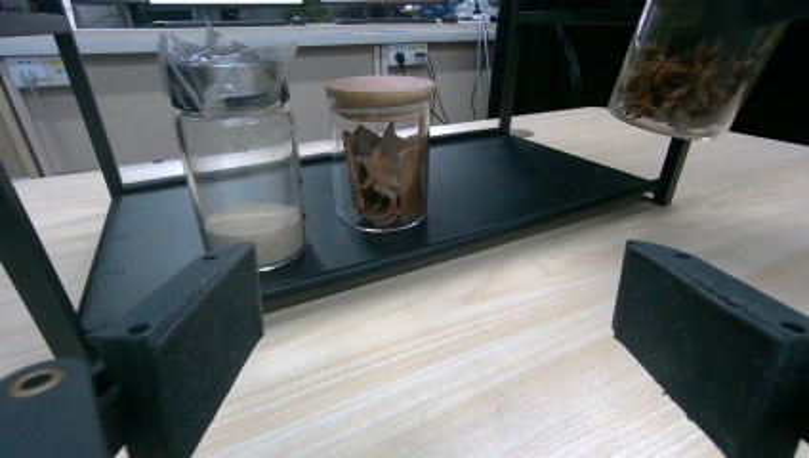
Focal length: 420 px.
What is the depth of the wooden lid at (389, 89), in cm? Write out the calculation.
Physical size: about 6.3 cm
Edges: (327, 94), (433, 86)
Size in the image = sqrt((433 - 327)^2 + (94 - 86)^2) = 106 px
Distance = focal length * physical size / size in the image = 420 * 6.3 / 106 = 25.0 cm
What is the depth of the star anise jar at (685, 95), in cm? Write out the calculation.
Physical size: about 5.6 cm
Edges: (672, 134), (711, 25)
Size in the image = sqrt((711 - 672)^2 + (134 - 25)^2) = 116 px
Distance = focal length * physical size / size in the image = 420 * 5.6 / 116 = 20.3 cm
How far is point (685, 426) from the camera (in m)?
0.15
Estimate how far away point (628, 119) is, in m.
0.24
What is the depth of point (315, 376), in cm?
17.4
